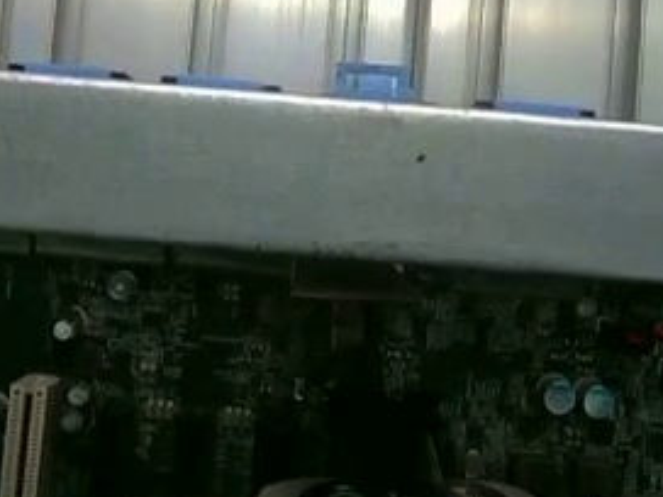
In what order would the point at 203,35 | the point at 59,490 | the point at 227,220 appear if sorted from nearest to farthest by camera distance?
the point at 227,220 → the point at 59,490 → the point at 203,35

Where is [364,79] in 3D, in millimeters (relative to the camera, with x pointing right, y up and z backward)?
(5, 26, -143)

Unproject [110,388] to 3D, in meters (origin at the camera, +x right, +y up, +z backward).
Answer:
(-0.056, -0.035, -0.251)

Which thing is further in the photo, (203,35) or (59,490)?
(203,35)

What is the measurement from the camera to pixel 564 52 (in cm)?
26.9

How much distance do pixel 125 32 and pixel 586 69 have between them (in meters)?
0.131

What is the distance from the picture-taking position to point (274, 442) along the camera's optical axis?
252 mm

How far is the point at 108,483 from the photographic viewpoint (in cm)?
25.1

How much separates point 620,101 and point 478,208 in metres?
0.186

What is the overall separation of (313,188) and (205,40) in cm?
18.2

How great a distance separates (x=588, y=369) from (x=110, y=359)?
4.84 inches

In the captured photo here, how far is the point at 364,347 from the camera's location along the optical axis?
25.1 centimetres

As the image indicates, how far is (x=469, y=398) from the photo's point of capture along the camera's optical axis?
0.252m

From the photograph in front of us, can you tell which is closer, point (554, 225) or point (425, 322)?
point (554, 225)

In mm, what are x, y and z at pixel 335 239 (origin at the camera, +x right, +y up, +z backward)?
(0, 1, -101)

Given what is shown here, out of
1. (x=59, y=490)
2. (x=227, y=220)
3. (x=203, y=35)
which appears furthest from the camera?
(x=203, y=35)

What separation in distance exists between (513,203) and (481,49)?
0.584 ft

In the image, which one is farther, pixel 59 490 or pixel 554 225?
pixel 59 490

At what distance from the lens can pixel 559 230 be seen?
0.101m

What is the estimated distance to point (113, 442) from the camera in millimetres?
251

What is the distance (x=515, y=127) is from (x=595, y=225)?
0.013 metres

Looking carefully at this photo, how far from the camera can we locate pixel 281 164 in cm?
10.1

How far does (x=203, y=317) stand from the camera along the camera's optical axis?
0.252m
